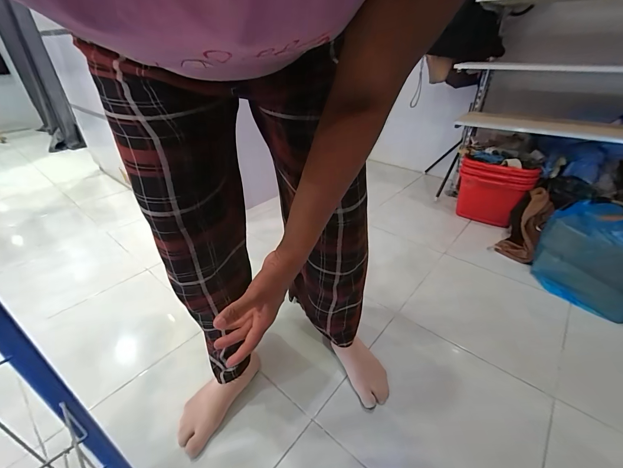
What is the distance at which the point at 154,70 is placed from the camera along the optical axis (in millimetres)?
368

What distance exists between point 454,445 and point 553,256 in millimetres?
712

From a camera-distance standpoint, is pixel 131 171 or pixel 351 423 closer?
pixel 131 171

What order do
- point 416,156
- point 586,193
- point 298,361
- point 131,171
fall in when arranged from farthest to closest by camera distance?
point 416,156 > point 586,193 > point 298,361 > point 131,171

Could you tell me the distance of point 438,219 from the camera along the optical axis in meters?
1.45

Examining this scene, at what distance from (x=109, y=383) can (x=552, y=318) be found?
55.75 inches

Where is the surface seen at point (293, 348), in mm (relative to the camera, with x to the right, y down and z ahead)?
(-49, 308, 796)

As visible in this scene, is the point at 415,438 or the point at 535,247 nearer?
the point at 415,438

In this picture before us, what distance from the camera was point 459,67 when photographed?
4.333 ft

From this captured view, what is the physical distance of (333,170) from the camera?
37.4 centimetres

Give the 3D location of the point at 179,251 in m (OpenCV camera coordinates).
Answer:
(-0.216, 0.029, 0.482)

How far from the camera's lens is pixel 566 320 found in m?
0.98

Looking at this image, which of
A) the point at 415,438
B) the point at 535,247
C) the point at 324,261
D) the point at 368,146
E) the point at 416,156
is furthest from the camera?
the point at 416,156

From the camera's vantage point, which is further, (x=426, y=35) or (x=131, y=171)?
(x=131, y=171)

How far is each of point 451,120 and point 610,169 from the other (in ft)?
2.28

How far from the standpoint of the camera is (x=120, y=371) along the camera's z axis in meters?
0.81

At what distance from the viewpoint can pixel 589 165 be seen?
119.2 cm

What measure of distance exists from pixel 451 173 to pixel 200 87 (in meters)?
1.49

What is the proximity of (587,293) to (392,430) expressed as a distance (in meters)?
0.77

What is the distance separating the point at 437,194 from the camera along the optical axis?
1.58 meters

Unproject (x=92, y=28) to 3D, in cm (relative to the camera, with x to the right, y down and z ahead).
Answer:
(-13.1, -12.3, 17.6)

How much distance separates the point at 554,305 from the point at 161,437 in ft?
4.09

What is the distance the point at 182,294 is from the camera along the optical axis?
1.765 feet
